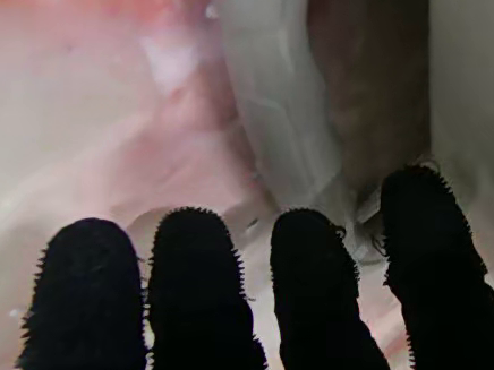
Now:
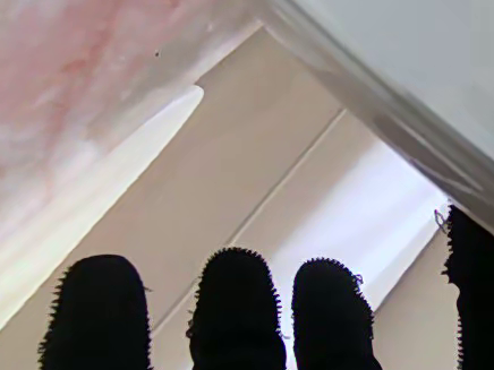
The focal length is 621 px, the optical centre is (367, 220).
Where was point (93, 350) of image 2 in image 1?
on the gripper
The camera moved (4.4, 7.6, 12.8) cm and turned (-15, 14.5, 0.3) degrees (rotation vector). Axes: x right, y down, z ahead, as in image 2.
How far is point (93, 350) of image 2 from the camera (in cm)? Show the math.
Same point in image 1: it moves with the camera, so can't triangulate
Depth by eye ≈ 9.8 cm
